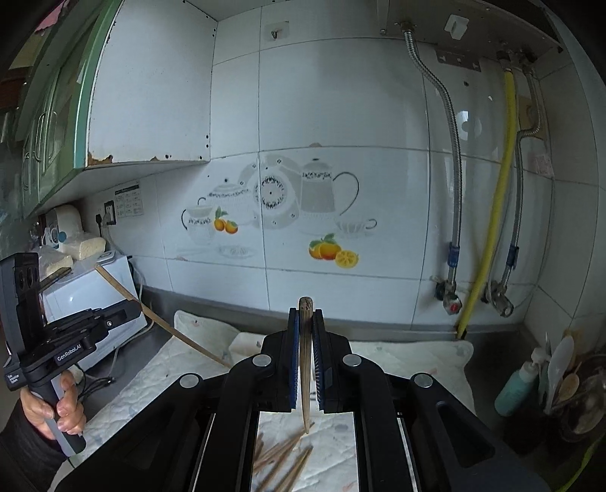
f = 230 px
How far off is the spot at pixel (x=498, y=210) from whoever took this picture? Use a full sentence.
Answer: From the look of it, the spot at pixel (x=498, y=210) is 282 mm from the camera.
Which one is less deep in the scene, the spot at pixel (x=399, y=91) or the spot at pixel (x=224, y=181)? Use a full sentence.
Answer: Out of the spot at pixel (x=399, y=91) and the spot at pixel (x=224, y=181), closest to the camera is the spot at pixel (x=399, y=91).
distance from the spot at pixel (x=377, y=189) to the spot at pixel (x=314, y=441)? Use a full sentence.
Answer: The distance of the spot at pixel (x=377, y=189) from the spot at pixel (x=314, y=441) is about 469 mm.
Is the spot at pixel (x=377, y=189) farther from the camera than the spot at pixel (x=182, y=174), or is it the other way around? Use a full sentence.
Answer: Of the spot at pixel (x=377, y=189) and the spot at pixel (x=182, y=174), the one sitting further away is the spot at pixel (x=182, y=174).
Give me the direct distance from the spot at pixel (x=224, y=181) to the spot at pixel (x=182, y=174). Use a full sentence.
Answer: Measured point to point, the spot at pixel (x=224, y=181) and the spot at pixel (x=182, y=174) are 131 mm apart.
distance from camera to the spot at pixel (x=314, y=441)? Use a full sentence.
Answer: In camera coordinates, the spot at pixel (x=314, y=441) has a depth of 314 mm.
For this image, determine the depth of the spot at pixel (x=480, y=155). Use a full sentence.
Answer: The distance from the camera to the spot at pixel (x=480, y=155) comes out to 314 mm.
